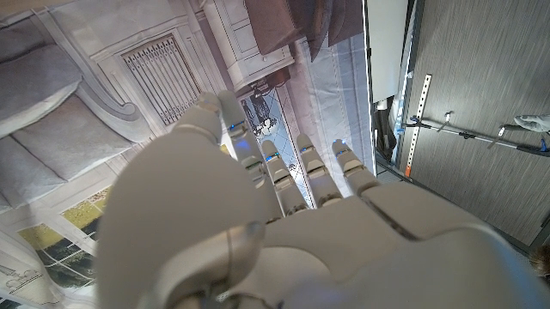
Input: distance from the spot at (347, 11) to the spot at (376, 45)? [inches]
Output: About 47.4in, straight-line.
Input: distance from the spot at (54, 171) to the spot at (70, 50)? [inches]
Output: About 11.7in, straight-line.
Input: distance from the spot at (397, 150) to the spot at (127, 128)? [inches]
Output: About 99.7in, straight-line.
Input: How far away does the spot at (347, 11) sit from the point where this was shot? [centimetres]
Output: The depth is 62.1cm.
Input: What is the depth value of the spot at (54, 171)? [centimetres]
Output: Its depth is about 51.6cm.
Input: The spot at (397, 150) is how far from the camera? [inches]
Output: The spot at (397, 150) sits about 88.3in away.
